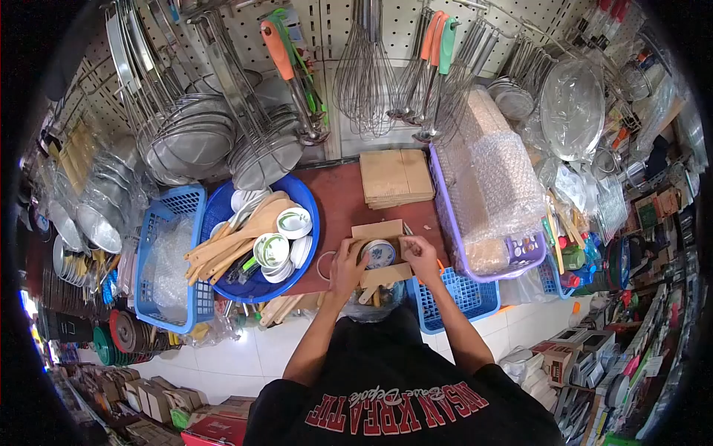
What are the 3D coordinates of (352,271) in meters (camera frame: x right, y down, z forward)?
(-0.030, 0.105, 0.511)

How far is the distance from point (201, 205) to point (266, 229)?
20.6cm

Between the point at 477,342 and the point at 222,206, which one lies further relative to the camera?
the point at 222,206

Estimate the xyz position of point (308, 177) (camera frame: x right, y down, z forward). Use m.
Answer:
(-0.187, -0.156, 0.725)

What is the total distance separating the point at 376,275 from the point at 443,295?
0.168 m

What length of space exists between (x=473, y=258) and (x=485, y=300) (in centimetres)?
62.2

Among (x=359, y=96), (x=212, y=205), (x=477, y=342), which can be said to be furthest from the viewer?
(x=212, y=205)

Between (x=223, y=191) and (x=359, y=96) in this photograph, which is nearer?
(x=359, y=96)

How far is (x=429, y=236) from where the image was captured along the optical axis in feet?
2.188

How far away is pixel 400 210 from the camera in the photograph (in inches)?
27.69

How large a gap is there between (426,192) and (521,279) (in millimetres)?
745

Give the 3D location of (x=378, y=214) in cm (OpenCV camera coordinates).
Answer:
(3.7, -3.0, 69.4)

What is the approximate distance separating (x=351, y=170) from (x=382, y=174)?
4.91 inches

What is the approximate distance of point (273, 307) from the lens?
86.8cm

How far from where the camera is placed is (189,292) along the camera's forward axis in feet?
1.363

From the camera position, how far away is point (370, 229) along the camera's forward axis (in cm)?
55.9

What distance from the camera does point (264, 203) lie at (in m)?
0.535

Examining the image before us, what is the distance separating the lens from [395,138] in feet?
2.533

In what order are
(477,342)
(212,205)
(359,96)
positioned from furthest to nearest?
(212,205) → (359,96) → (477,342)

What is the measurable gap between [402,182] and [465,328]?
0.435m

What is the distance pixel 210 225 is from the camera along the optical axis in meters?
0.534

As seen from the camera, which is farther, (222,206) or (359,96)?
(222,206)

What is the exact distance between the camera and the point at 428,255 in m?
0.507
